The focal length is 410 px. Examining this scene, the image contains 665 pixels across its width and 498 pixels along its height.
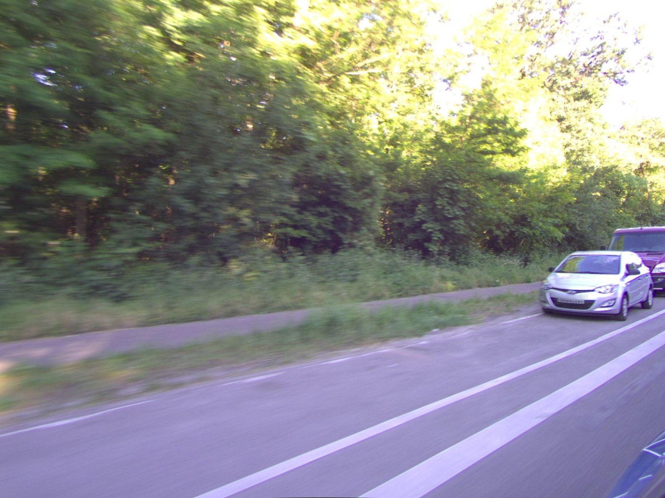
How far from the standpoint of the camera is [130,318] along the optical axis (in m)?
7.79

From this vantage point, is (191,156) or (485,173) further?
(485,173)

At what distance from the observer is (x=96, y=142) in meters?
8.29

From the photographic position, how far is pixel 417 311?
371 inches

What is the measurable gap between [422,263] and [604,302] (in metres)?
7.26

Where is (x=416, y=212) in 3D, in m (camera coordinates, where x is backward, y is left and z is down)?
(-17.02, -3.46, -1.44)

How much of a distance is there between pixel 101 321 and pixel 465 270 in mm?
13247

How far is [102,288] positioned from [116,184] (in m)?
3.14

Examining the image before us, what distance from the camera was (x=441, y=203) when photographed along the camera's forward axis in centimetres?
1597

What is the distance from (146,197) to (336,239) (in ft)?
26.4

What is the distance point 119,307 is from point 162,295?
83 centimetres

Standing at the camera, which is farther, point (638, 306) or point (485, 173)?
point (485, 173)

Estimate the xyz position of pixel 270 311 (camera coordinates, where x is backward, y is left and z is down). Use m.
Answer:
(-9.47, 1.43, 1.38)

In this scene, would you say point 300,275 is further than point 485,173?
No

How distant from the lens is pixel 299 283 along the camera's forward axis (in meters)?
10.5

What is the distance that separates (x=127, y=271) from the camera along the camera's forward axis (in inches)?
348

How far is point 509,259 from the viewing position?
1920cm

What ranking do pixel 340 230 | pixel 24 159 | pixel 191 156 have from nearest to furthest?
pixel 24 159 < pixel 191 156 < pixel 340 230

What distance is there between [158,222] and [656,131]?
180 ft

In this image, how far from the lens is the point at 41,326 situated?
676cm

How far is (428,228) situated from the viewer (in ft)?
52.1

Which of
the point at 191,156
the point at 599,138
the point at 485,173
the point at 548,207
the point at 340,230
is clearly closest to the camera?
the point at 191,156

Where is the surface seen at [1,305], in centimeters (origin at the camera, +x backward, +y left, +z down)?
(-706, 575, 95)
